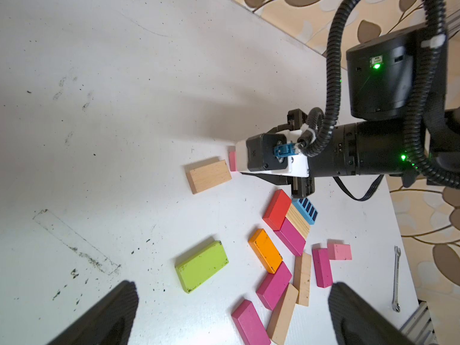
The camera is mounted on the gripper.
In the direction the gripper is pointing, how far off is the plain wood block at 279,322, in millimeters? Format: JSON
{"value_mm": 103}
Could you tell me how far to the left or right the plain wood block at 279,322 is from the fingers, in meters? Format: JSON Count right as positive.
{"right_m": 0.065}
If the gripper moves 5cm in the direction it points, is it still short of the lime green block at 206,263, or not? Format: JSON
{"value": true}
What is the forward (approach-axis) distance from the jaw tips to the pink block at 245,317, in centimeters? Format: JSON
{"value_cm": 9.0}
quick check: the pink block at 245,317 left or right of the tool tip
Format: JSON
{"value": "right"}
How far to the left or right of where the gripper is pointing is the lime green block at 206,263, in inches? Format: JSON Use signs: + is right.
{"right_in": -1.3}
